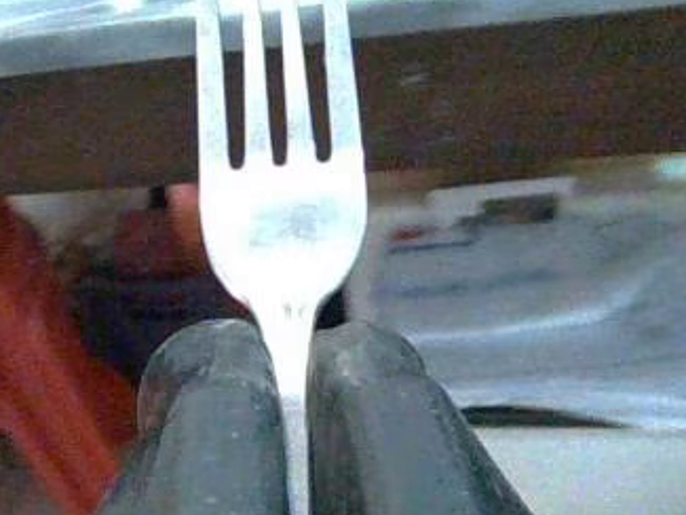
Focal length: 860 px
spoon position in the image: no spoon in this image
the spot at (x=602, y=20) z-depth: 29.0cm
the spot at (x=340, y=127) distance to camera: 11.8cm
